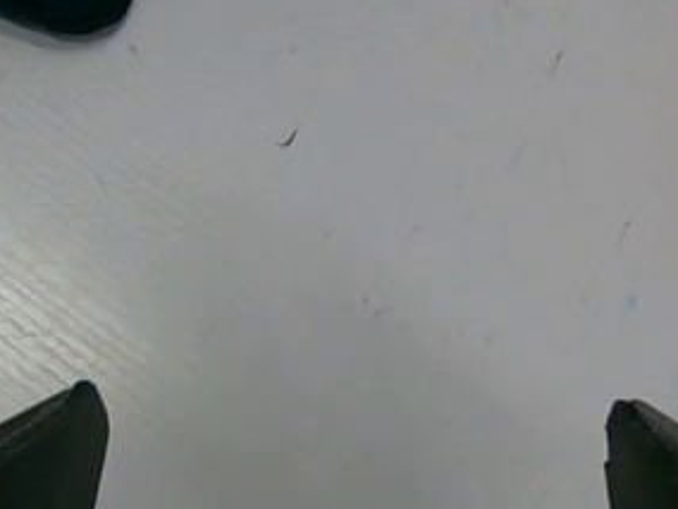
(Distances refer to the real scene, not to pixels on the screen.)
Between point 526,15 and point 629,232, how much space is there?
0.113 m

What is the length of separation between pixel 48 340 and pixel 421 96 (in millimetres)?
186

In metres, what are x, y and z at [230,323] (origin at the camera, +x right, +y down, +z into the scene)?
(-0.041, 0.026, 0.356)

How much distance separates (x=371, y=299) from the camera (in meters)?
0.378

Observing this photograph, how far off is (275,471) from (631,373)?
172 mm

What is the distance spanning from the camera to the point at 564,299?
0.410 meters

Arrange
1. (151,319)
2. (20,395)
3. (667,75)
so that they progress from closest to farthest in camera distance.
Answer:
(20,395) → (151,319) → (667,75)

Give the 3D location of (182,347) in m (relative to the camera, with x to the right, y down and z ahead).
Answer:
(-0.057, 0.035, 0.347)

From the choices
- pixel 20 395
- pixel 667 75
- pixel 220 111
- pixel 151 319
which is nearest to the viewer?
pixel 20 395

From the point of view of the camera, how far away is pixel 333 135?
0.390 m

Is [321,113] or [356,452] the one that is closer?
[356,452]

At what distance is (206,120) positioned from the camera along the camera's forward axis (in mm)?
372

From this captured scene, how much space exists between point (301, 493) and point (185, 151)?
0.138 metres

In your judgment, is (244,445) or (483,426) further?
(483,426)

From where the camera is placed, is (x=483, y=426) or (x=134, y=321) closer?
(x=134, y=321)

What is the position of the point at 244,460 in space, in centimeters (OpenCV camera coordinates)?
(-3.5, 7.6, 34.5)

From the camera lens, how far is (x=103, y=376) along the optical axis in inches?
13.20

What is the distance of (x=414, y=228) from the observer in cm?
39.3

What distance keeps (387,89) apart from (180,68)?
89mm

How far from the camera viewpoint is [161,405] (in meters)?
0.340

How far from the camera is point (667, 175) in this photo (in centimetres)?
44.8

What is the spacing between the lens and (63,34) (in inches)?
14.18

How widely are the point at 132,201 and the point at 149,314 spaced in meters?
0.043
